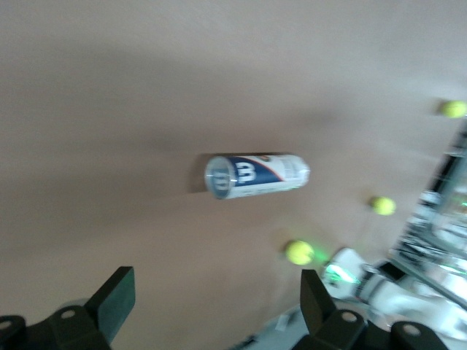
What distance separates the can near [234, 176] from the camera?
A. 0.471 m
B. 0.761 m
A
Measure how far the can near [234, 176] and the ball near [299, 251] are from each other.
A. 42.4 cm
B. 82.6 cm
A
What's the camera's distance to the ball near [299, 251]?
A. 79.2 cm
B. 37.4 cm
A
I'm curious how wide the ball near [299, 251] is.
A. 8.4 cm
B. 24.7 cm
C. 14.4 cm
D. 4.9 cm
A
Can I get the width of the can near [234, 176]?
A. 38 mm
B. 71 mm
B
